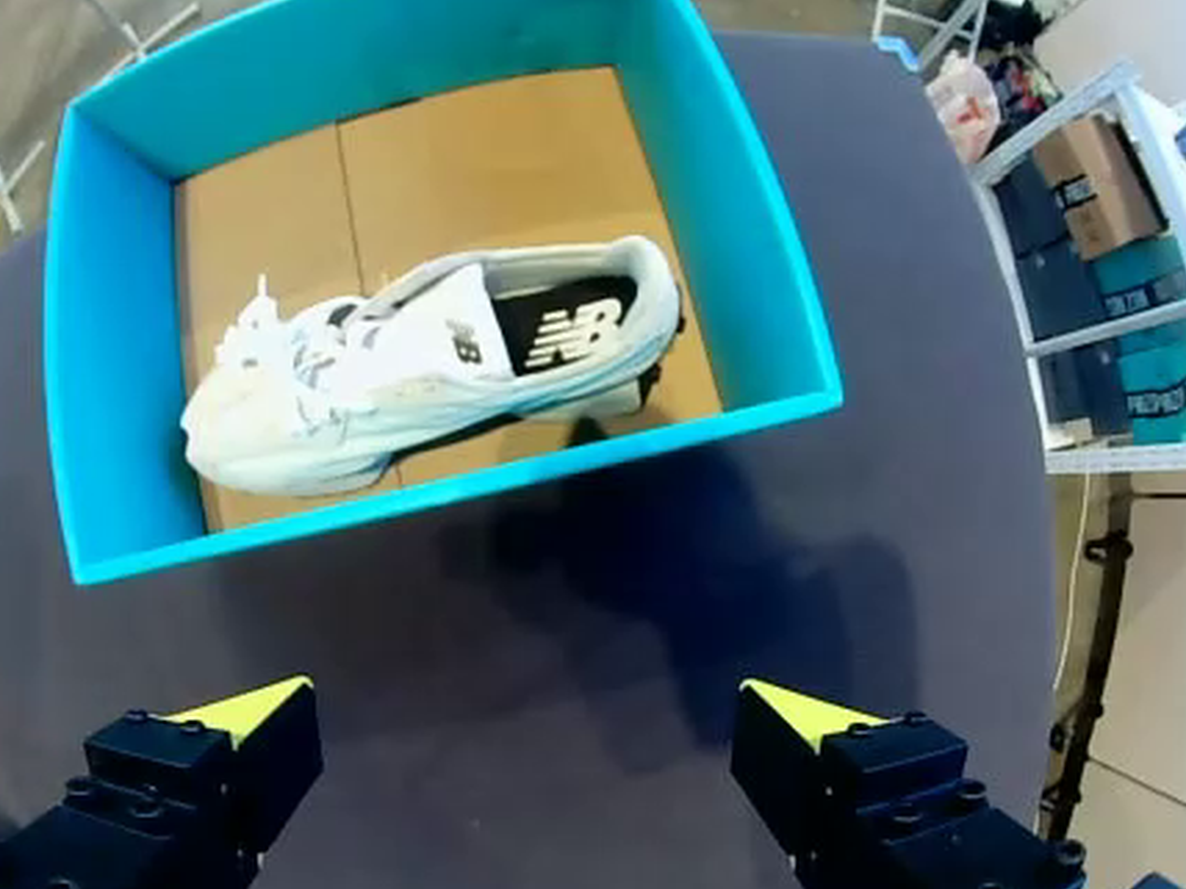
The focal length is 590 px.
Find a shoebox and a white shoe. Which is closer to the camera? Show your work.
Shoebox: pixel (436, 131), depth: about 35.9 cm
White shoe: pixel (405, 369), depth: about 25.4 cm
Compare the depths: 25.4 < 35.9
Answer: white shoe
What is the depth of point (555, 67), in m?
0.353
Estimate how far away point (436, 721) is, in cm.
36.2
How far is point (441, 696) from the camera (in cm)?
36.2
